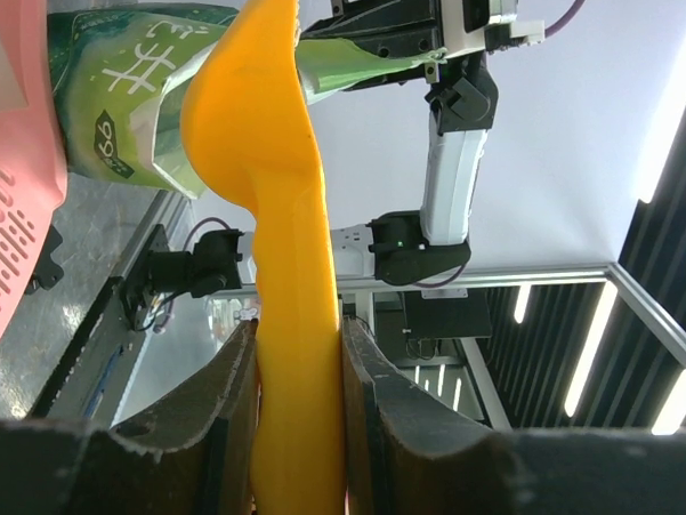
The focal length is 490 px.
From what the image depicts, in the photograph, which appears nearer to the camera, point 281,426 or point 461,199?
point 281,426

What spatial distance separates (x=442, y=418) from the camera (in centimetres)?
7.5

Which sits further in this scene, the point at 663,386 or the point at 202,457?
the point at 663,386

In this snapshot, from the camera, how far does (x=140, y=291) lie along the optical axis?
0.677 metres

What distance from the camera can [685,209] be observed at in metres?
2.450

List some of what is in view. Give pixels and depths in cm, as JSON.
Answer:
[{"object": "scoop", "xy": [257, 103], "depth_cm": 15.0}]

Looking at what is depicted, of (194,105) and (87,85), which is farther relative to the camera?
(87,85)

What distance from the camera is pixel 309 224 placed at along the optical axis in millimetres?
137

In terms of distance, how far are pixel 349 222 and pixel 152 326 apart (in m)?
0.478

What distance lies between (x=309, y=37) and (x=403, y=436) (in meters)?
0.383

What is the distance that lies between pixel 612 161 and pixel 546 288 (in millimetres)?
3214

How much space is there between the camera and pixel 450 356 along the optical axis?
477.1cm

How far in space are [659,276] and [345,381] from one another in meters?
3.024

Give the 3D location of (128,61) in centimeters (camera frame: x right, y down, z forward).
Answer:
(-12.9, -11.8, 28.8)

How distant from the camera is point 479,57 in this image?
49.9cm

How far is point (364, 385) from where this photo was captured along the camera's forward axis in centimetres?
9.0

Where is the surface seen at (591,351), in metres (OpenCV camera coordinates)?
(1.634, 0.620, 3.352)

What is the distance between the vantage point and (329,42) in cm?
38.7
